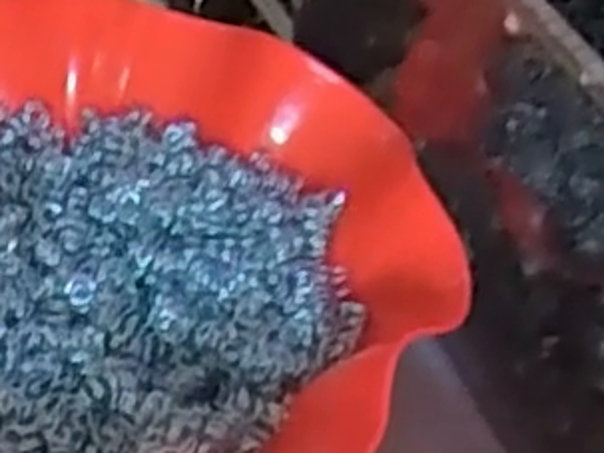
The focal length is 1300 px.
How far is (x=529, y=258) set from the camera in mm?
365

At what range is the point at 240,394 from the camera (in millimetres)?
358

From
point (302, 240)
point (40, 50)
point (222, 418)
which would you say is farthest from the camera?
point (40, 50)

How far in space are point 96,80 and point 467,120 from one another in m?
0.169

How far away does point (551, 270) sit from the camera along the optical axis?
36.3cm

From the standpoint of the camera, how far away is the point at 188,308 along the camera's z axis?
0.379 m

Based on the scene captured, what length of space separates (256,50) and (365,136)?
0.193ft

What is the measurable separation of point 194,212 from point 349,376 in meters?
0.091

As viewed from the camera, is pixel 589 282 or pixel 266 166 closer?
pixel 589 282

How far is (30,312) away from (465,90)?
141 millimetres

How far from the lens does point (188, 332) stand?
37.4cm

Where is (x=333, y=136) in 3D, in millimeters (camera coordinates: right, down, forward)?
(10, -29, 427)

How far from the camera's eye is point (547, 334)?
36.0 centimetres

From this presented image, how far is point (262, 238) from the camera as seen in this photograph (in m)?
0.399

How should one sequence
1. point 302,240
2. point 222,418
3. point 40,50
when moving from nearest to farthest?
point 222,418
point 302,240
point 40,50

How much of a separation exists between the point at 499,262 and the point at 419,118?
0.058m

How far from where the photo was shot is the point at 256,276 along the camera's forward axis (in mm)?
390

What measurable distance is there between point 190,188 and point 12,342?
9.0cm

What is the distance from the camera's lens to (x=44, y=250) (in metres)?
0.381

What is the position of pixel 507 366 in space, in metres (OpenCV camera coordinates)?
(0.057, 0.039, 0.374)

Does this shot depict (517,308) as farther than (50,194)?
No

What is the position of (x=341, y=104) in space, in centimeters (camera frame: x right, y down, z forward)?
(1.3, -4.0, 42.9)

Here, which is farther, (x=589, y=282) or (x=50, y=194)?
(x=50, y=194)
